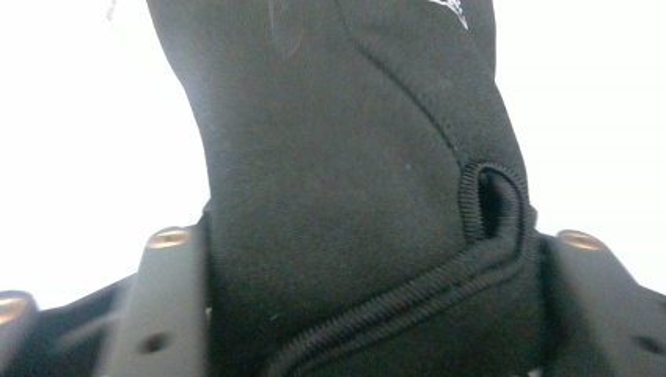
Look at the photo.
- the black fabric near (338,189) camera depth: 3 in
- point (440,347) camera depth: 3 in
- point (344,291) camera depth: 3 in
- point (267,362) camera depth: 3 in
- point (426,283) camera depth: 3 in
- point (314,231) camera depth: 3 in
